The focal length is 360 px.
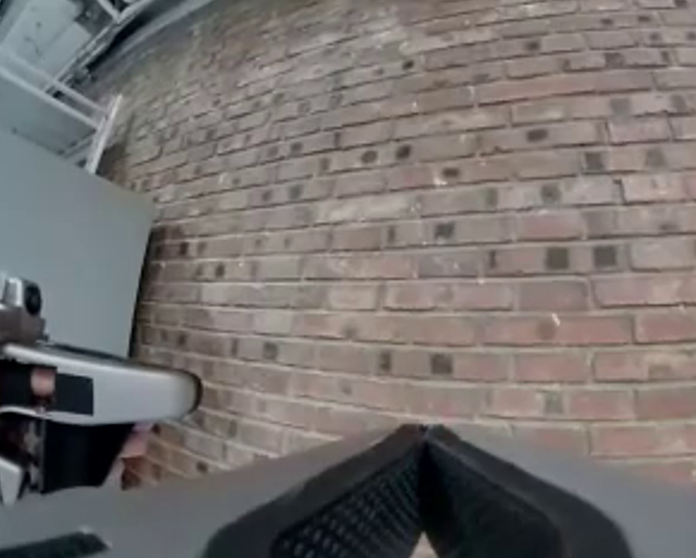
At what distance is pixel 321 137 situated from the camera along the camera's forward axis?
820 mm

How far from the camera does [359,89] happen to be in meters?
0.797

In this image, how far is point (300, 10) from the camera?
100.3 cm

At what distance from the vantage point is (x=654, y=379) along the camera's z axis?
41.5 centimetres

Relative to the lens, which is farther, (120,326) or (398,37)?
(120,326)

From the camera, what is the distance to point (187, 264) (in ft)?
3.142

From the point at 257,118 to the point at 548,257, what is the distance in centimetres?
83.3

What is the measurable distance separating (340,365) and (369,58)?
0.723 metres

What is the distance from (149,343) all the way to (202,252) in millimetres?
304

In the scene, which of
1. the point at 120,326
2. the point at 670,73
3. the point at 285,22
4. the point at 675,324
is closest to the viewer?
the point at 675,324

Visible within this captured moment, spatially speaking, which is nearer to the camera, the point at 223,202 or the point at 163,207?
the point at 223,202

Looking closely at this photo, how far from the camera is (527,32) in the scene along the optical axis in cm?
61.6

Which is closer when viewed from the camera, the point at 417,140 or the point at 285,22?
the point at 417,140

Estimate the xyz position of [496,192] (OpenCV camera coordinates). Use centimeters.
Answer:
(26.3, -15.5, 59.3)

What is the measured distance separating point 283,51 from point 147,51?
3.524 ft

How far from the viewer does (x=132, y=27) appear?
5.463 feet

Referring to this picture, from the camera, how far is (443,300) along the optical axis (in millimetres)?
606

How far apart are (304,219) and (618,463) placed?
29.35 inches

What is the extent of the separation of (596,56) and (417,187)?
470 millimetres

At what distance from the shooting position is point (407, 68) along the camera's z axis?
74.5 cm

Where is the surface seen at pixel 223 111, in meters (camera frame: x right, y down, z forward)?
(-0.396, -0.502, 1.041)

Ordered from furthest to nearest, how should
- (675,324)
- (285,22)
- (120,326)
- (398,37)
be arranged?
1. (285,22)
2. (120,326)
3. (398,37)
4. (675,324)

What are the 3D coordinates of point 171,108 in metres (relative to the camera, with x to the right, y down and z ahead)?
(-0.671, -0.603, 1.221)
